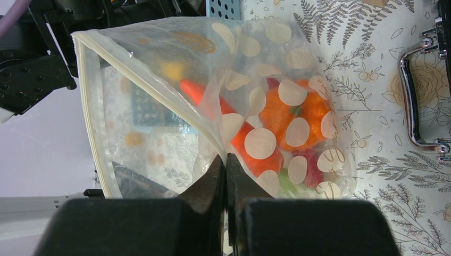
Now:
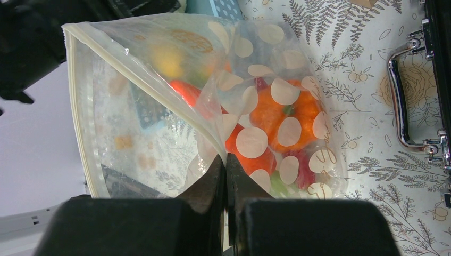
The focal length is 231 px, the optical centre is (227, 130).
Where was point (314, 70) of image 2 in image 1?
[323, 69]
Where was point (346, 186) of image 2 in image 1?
[355, 185]
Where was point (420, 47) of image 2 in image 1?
[433, 46]
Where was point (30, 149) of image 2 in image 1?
[44, 144]
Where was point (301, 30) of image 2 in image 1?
[312, 29]
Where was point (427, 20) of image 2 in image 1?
[440, 18]
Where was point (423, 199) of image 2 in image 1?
[433, 200]
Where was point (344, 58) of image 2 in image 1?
[355, 58]
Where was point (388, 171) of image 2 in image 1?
[398, 170]
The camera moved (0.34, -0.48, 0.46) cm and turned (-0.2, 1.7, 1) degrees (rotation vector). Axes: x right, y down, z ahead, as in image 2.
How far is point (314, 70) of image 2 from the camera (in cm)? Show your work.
Same point in image 1: (323, 69)
Lens distortion: small
Corrected for the turn = (323, 69) rotated by (0.2, -1.7, -1) degrees = (314, 67)
Parallax in y = 67 - 70 = -3 px, too small to triangulate
Depth by eye ≈ 28.3 cm
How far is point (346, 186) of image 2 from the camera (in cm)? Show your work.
Same point in image 1: (355, 185)
Lens distortion: small
Corrected for the turn = (355, 185) rotated by (0.2, -1.7, -1) degrees = (347, 181)
Parallax in y = 181 - 186 = -5 px, too small to triangulate
Depth by eye ≈ 26.8 cm
